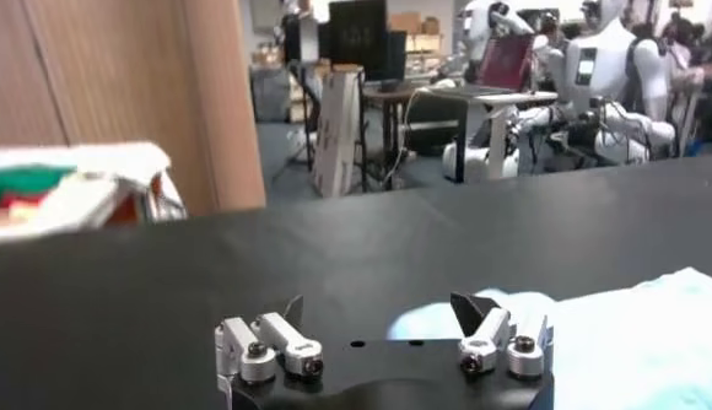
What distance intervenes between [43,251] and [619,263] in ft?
2.067

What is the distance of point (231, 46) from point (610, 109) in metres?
1.378

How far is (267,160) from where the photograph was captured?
398.1cm

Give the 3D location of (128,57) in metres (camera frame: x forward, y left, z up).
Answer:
(1.517, 0.853, 0.553)

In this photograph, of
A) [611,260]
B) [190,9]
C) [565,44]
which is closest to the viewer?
[611,260]

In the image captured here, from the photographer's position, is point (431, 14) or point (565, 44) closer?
point (565, 44)

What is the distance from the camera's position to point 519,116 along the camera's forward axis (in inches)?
79.91

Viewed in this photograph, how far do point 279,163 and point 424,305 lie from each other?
3596 millimetres

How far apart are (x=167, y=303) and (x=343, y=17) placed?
2.018 metres

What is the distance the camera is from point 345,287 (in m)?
0.375

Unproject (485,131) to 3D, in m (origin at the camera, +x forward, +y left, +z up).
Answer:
(3.211, -1.038, 0.583)

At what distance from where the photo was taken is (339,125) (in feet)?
8.265

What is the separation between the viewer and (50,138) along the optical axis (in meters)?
1.475

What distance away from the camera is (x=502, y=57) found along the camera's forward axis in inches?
71.68

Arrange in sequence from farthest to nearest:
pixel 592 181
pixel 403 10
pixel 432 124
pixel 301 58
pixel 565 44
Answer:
pixel 403 10, pixel 432 124, pixel 301 58, pixel 565 44, pixel 592 181

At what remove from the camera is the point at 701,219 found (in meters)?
0.478

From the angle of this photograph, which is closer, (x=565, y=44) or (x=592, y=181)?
(x=592, y=181)

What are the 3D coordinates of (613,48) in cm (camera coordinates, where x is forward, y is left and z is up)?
(171.8, -111.5, 67.7)

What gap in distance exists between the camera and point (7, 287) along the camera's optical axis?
399 mm

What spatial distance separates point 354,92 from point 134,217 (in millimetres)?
1587

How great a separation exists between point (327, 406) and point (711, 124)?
3.885m

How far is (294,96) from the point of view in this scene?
5450mm

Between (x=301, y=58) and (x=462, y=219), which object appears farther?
(x=301, y=58)
